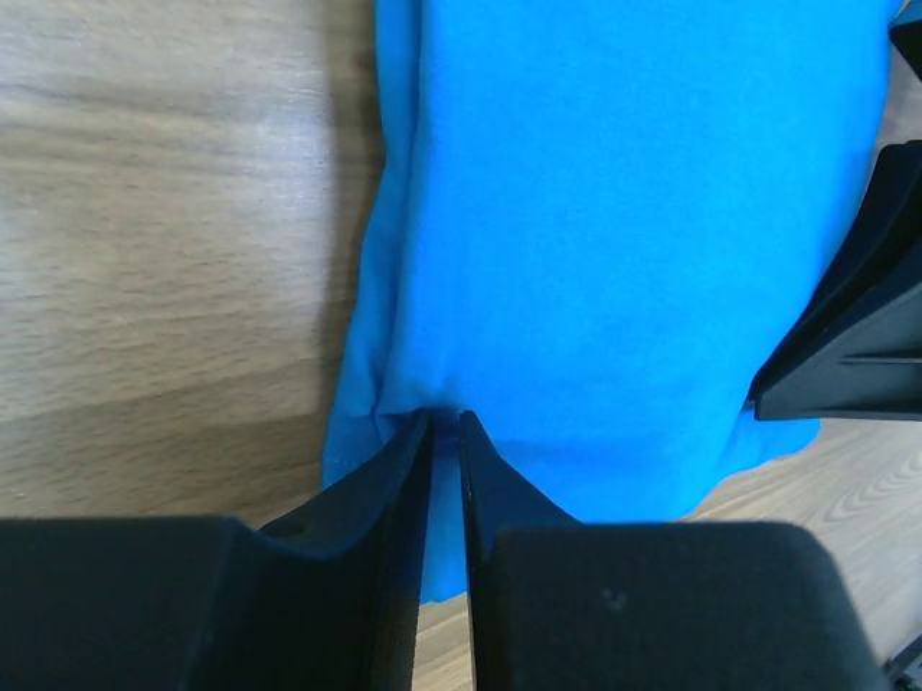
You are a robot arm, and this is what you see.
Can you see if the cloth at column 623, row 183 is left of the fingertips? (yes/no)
no
